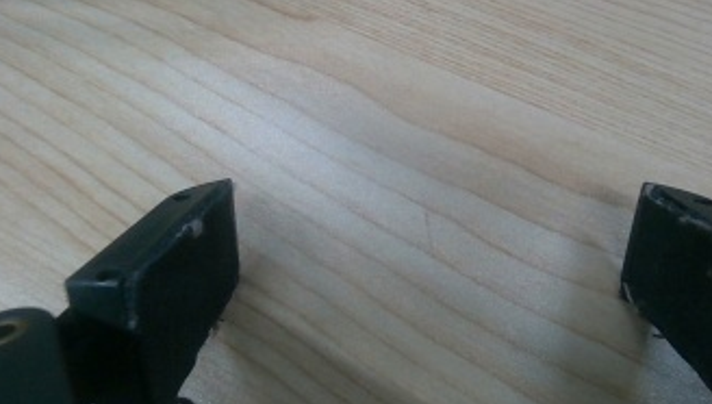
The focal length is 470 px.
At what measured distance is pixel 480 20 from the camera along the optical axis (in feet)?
0.417

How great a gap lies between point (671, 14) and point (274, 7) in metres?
0.112

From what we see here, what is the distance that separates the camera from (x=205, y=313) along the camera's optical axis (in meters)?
0.086

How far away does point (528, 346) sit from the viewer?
0.295 feet

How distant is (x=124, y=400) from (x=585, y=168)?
100 millimetres

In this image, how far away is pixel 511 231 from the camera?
100 mm

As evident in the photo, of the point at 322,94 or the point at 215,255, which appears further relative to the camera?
the point at 322,94

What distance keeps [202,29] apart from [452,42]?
0.069 m

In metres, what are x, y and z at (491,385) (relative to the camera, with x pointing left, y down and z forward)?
(-0.025, 0.034, 0.088)

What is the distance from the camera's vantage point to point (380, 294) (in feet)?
0.317

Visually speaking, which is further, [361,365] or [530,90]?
[530,90]

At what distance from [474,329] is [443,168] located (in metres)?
0.036

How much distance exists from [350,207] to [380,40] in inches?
1.98

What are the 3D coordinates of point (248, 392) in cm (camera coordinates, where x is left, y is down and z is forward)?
(2.0, 3.6, 9.1)

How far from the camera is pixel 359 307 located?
96 millimetres

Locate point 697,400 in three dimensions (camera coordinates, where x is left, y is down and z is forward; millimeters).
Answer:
(-52, 30, 69)

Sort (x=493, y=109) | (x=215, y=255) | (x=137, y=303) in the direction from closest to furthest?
1. (x=137, y=303)
2. (x=215, y=255)
3. (x=493, y=109)

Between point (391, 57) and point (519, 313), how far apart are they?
0.072 metres

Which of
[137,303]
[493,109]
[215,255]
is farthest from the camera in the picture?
[493,109]

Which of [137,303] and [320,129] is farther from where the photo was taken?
[320,129]

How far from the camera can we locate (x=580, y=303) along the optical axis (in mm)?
92

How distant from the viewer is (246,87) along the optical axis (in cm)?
12.2

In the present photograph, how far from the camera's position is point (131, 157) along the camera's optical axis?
0.115 m
